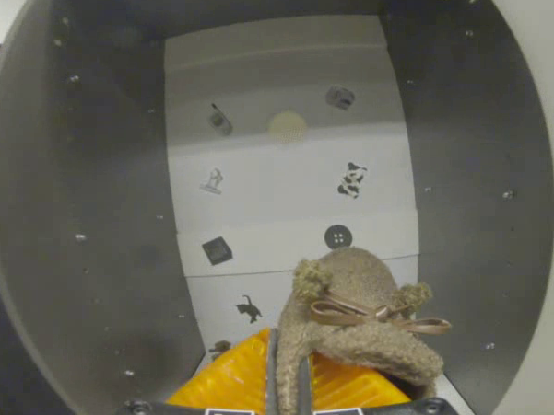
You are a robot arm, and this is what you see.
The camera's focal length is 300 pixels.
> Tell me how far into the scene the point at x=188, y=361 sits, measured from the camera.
36.4 cm
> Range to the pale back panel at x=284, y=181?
41.7 cm
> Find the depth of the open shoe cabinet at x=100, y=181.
25.9 cm
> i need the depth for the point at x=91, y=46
23.0 cm
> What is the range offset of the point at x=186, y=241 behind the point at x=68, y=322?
24.4 cm
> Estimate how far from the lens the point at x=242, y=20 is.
40.6 cm
